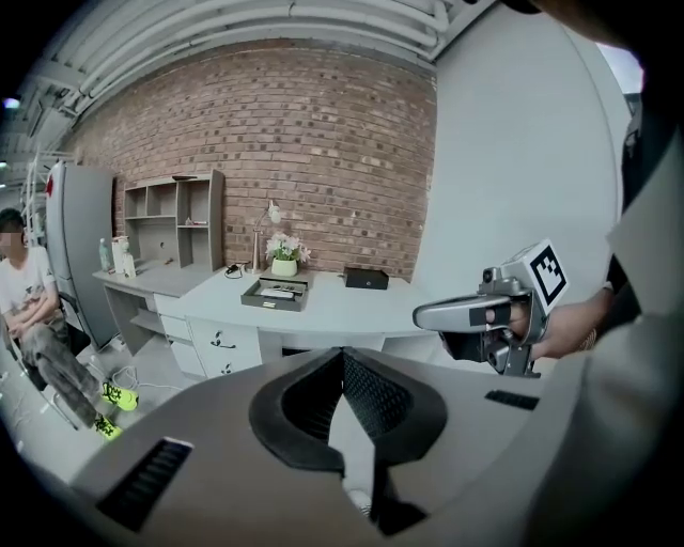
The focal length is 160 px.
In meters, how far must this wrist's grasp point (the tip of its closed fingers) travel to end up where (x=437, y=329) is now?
0.109

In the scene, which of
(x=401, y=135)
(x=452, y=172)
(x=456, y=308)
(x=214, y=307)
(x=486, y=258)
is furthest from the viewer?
(x=401, y=135)

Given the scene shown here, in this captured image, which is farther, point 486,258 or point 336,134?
point 336,134

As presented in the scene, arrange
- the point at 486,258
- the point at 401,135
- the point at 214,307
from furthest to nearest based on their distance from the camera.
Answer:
the point at 401,135 > the point at 486,258 > the point at 214,307

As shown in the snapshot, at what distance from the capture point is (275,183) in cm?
88.2

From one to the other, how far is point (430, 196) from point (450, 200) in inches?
8.16

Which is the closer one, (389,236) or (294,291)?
(294,291)

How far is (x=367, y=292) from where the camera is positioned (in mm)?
857

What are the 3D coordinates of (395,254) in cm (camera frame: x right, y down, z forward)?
(41.1, -11.6, 112.5)

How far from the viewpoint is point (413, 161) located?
93.5 centimetres

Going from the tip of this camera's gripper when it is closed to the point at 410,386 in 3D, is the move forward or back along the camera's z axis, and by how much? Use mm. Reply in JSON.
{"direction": "back", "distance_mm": 57}

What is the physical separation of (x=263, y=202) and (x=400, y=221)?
90.8cm

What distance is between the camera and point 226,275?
78.7 cm

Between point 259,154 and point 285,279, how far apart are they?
0.799 m

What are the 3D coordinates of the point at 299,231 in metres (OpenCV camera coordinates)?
(-0.248, -0.251, 0.993)

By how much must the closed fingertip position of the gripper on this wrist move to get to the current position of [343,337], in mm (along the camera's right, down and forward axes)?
(8, 178, 429)

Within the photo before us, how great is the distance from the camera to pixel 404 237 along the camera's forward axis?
43.13 inches

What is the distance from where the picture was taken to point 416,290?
3.305 feet

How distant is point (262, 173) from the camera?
851 mm

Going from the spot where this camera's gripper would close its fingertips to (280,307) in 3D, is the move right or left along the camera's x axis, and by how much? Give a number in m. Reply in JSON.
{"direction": "left", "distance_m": 0.227}

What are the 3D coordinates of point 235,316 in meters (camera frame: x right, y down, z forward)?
(-0.359, 0.160, 0.497)

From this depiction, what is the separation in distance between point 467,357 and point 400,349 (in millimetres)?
928

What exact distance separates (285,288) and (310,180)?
0.672 meters

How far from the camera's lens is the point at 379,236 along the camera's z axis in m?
1.070

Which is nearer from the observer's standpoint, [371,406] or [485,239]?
[371,406]

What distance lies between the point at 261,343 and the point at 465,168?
54.80 inches

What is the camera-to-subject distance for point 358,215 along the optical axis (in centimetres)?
100.9
